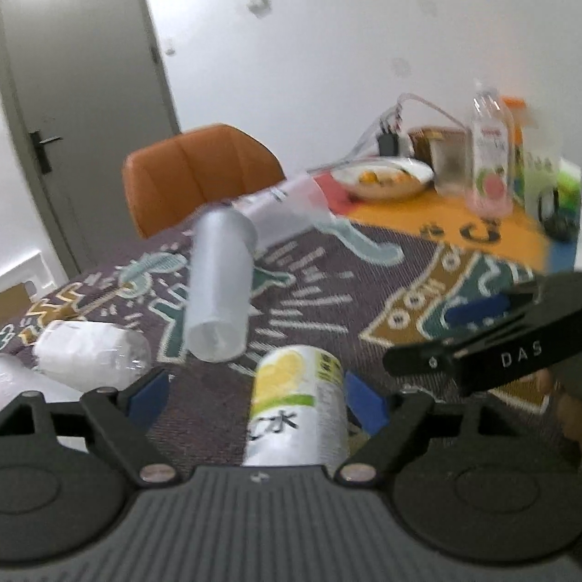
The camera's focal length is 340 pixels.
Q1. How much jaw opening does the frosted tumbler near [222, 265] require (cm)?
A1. It's about 6.1 centimeters across.

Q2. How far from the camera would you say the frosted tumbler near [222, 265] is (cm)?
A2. Roughly 34.0 centimeters from the viewpoint.

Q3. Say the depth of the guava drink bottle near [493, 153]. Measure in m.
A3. About 0.393 meters from the camera.

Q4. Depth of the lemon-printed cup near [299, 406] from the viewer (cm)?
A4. The depth is 17.8 centimeters.

